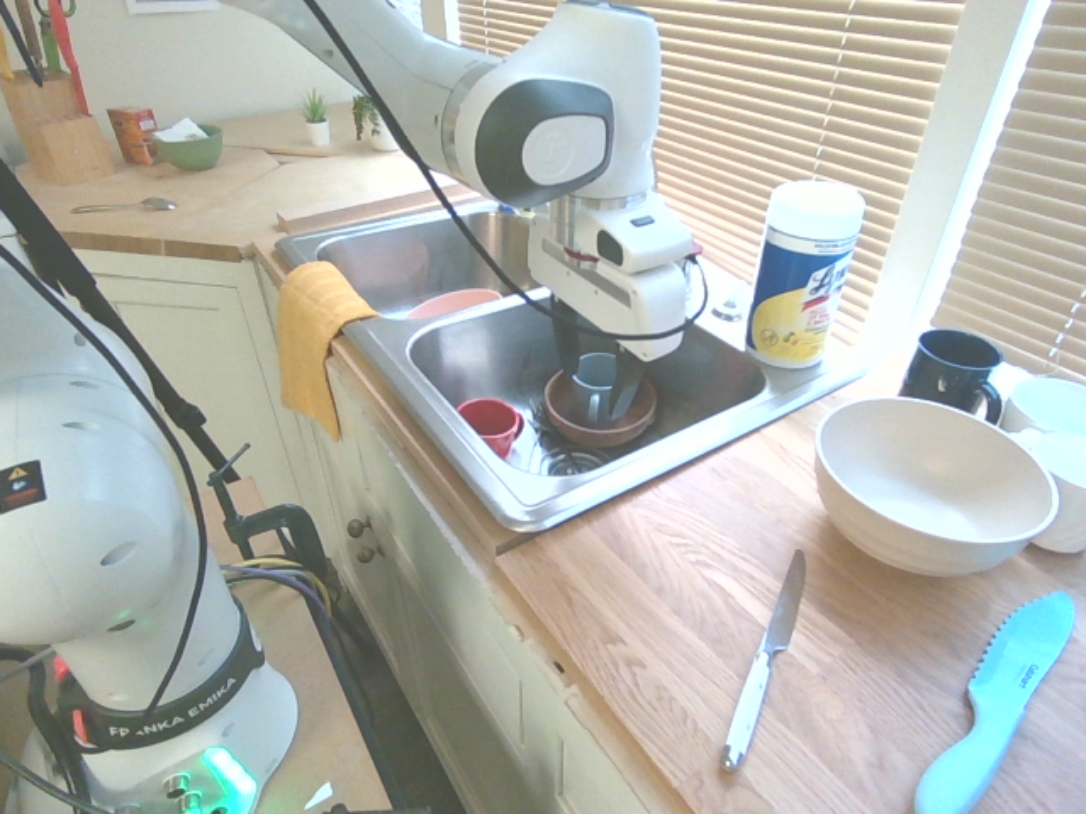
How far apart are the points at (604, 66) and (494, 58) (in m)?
0.08
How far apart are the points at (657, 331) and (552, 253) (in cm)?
15.3
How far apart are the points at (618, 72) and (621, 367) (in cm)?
24.4
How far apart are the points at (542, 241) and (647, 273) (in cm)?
15.6
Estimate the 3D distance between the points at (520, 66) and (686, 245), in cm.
18.2
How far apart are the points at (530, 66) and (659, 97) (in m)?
0.11
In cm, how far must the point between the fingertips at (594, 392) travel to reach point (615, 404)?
5.2
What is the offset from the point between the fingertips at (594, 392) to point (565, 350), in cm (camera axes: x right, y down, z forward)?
-3.0, -4.4, 0.3
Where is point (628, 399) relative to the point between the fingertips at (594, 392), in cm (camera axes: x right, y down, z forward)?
2.9, 0.8, -4.6
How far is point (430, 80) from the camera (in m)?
0.48
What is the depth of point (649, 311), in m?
0.53
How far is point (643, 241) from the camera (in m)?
0.51
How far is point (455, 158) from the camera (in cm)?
46.9
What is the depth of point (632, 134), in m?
0.49
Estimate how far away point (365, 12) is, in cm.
44.7
